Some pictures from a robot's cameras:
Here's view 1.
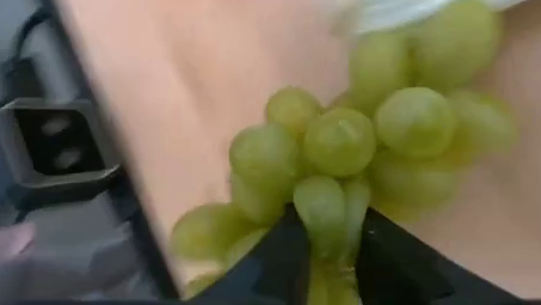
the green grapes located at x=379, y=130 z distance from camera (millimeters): 98
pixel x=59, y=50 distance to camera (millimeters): 241
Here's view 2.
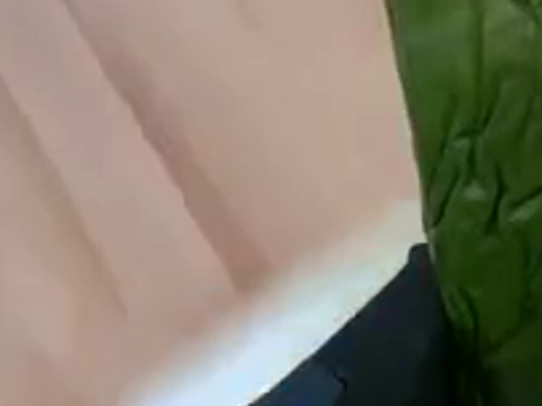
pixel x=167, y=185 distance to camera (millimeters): 355
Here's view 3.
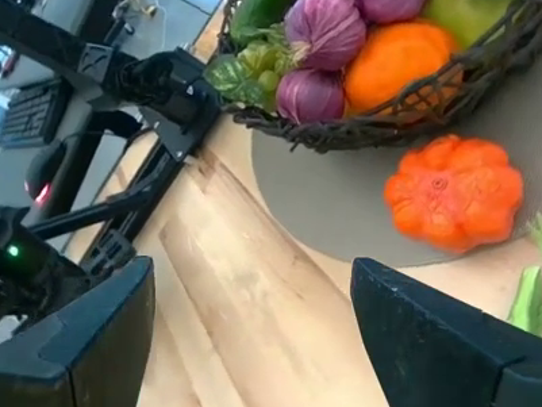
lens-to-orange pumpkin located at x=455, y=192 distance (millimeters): 284
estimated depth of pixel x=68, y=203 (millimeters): 766
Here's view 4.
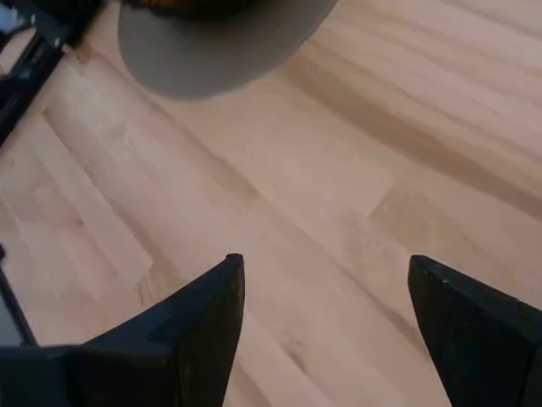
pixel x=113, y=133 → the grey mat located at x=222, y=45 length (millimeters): 194
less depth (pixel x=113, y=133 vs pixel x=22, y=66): pixel x=113, y=133
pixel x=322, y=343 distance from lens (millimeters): 318
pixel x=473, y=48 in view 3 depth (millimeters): 245
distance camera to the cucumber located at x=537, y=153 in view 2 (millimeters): 77
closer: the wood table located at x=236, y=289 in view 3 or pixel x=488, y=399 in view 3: pixel x=488, y=399 in view 3
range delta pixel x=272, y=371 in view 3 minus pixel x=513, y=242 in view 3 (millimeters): 86
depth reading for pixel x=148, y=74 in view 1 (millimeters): 206
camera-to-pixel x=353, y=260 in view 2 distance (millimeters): 275
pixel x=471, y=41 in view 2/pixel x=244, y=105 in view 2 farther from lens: pixel x=244, y=105 in view 2
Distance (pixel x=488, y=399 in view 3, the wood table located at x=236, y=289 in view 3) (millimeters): 403
